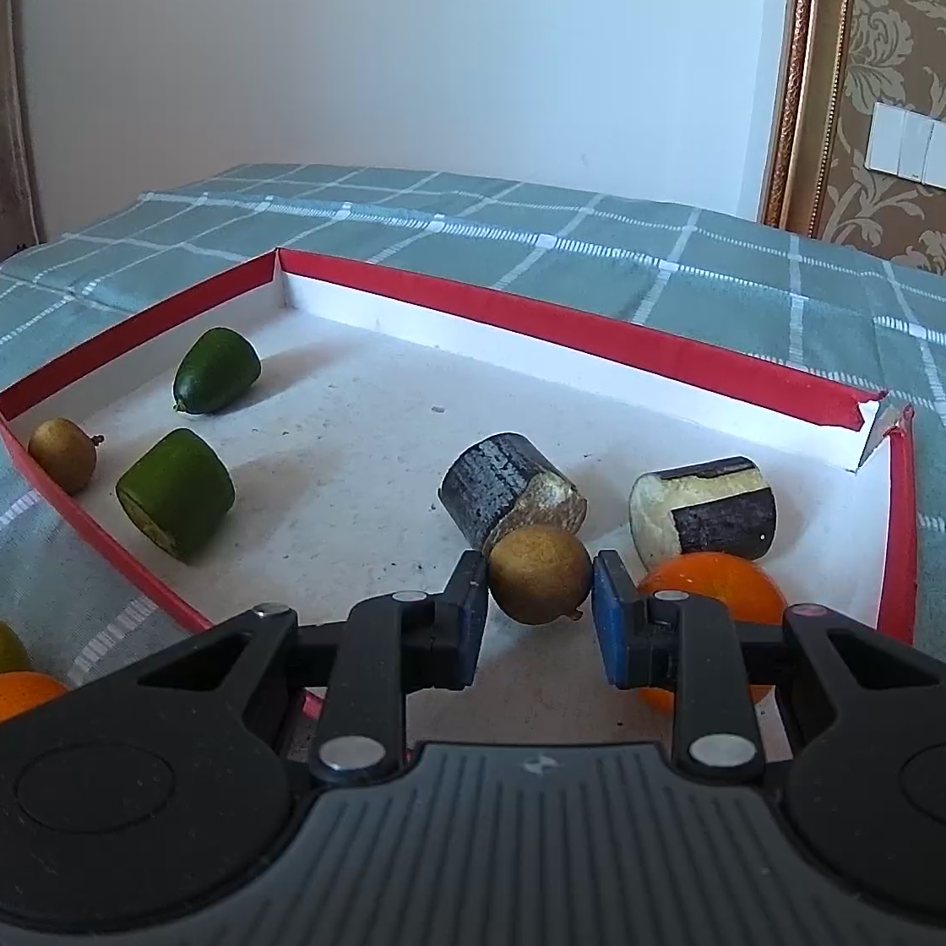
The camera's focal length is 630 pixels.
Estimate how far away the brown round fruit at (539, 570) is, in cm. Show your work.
True span ~ 2.1 cm
Endpoints: (537, 525), (542, 623)
Span in the image = sqrt((542 - 537)**2 + (623 - 525)**2) = 98 px
Depth = focal length * true span / span in the image = 630 * 2.1 / 98 = 13.5 cm
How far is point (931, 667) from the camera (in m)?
0.07
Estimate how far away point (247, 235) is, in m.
0.46
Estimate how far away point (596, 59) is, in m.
0.73
